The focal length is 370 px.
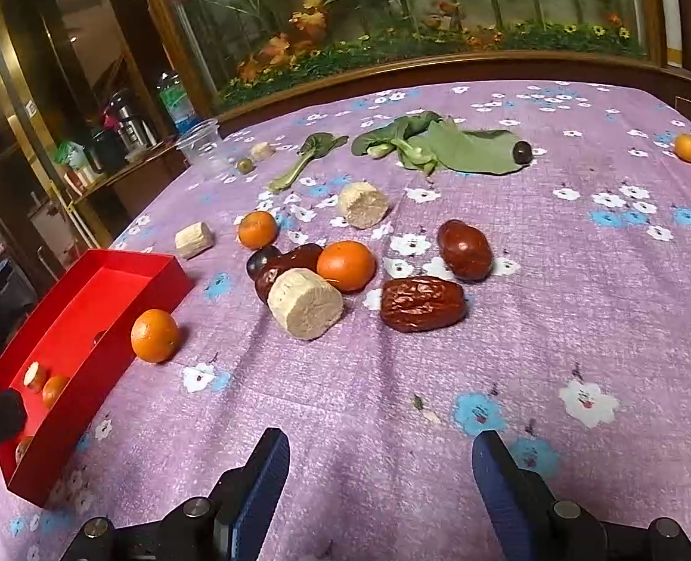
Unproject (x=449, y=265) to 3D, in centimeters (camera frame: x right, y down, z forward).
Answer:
(5.7, -0.9, 19.5)

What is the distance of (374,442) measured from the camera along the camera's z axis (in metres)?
0.144

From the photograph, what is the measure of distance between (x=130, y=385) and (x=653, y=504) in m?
0.315

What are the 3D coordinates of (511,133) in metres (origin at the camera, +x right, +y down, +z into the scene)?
(0.172, -0.166, 0.344)

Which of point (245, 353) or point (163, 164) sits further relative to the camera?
point (163, 164)

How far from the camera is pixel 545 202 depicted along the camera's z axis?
0.793 ft

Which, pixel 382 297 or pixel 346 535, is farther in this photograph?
pixel 382 297

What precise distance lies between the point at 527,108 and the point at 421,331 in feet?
1.347

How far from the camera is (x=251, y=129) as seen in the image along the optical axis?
2.388 ft

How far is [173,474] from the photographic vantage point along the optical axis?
0.527 feet

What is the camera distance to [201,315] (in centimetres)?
26.1

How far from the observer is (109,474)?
0.564 feet

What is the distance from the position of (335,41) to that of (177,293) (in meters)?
1.289

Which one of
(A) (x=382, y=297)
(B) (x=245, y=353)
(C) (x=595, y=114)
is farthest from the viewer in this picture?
(C) (x=595, y=114)

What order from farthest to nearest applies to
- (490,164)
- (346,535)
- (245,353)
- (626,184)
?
(490,164) > (626,184) > (245,353) > (346,535)

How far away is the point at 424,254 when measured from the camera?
23.4 centimetres

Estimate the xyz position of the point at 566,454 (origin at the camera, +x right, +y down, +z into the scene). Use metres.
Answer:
(0.086, 0.066, 0.112)

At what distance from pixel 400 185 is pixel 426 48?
1.125m

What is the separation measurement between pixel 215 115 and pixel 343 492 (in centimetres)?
164.2

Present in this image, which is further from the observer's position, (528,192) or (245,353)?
(528,192)

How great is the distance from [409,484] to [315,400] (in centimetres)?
6.4

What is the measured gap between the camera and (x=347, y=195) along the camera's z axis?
0.873 feet

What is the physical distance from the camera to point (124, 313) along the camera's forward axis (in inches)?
9.56
